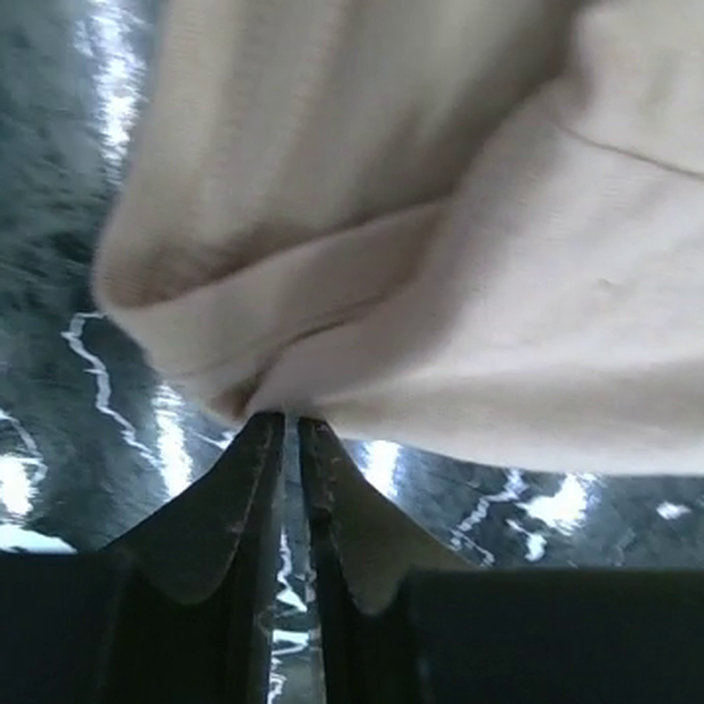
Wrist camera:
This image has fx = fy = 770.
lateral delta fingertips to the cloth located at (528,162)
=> right 33 millimeters
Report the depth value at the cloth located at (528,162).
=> approximately 105 millimeters
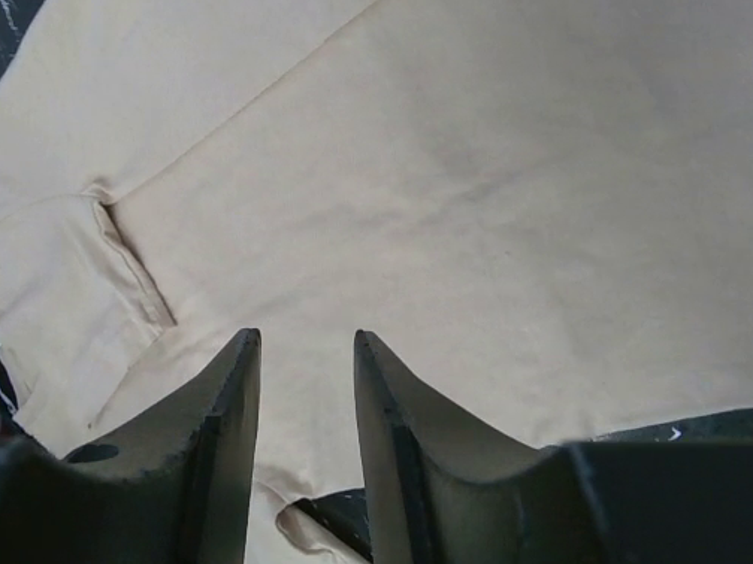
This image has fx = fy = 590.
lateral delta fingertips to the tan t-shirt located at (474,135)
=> right 68 millimeters
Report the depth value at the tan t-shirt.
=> approximately 238 millimeters
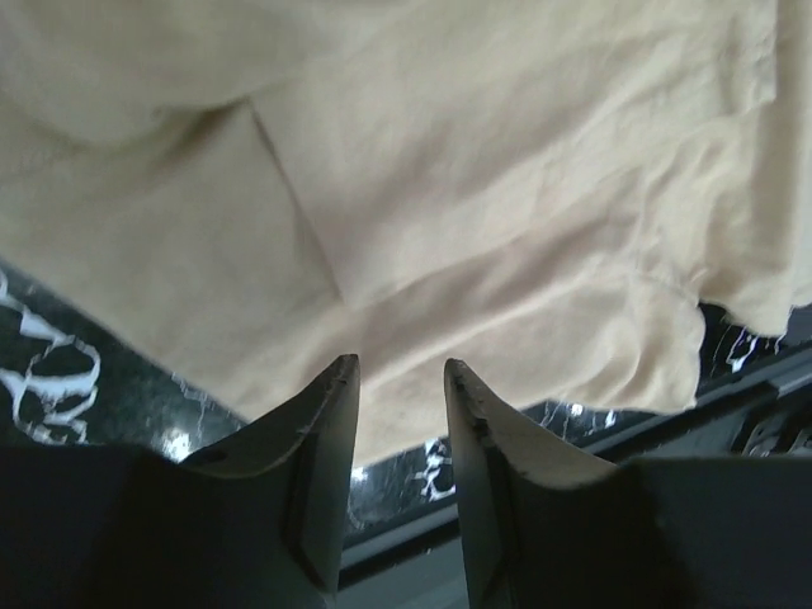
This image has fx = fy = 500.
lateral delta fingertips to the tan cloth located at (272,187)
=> left 39 millimeters
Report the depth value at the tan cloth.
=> approximately 146 millimeters
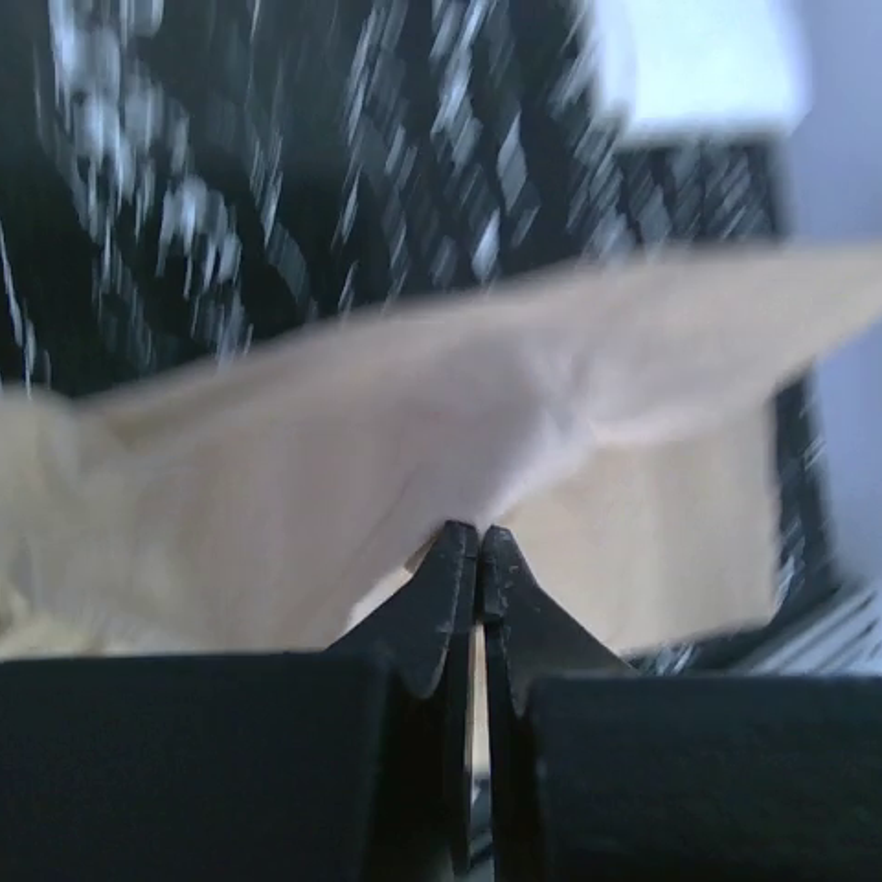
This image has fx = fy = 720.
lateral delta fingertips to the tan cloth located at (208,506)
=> left 142 millimeters
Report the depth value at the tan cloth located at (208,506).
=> approximately 360 millimeters
